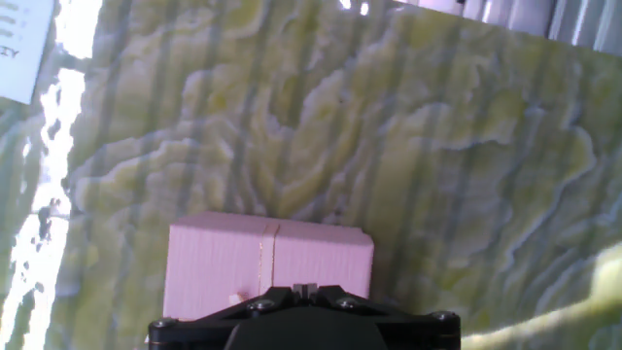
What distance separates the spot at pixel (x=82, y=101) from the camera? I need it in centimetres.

38.8cm.

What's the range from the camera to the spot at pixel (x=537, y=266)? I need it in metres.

0.397m.

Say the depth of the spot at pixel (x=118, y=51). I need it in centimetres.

38.2cm.

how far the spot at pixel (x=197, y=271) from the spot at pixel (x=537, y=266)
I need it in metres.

0.296m.

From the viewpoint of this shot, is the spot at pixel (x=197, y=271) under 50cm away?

Yes.

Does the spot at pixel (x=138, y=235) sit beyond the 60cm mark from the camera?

No.

